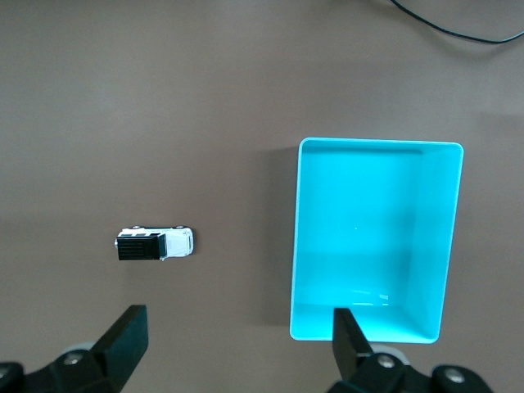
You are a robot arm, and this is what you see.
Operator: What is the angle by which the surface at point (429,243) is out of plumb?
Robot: 8 deg
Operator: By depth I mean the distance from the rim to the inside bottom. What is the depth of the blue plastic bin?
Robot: 3.6 inches
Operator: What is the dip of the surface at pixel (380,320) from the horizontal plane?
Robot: 89 deg
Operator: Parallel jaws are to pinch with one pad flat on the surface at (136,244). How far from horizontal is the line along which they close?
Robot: 89 deg
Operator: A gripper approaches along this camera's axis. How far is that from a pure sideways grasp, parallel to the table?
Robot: 81 deg
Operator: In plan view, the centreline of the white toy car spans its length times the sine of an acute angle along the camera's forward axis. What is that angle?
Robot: 0 deg
